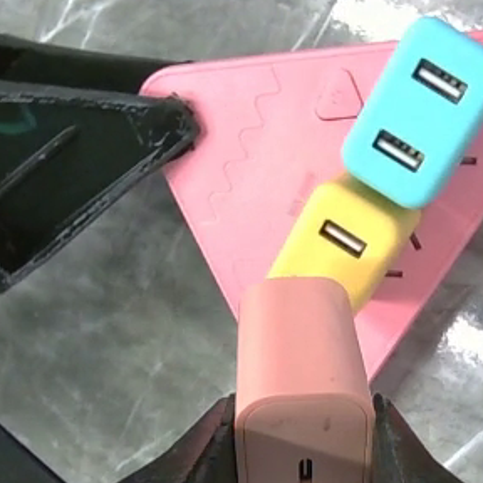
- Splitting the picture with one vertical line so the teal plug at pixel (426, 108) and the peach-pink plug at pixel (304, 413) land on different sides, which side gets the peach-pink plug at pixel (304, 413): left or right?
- Left
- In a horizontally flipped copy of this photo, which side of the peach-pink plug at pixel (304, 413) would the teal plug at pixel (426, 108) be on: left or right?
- Left
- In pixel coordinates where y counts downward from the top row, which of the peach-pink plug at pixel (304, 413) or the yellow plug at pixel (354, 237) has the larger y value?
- The peach-pink plug
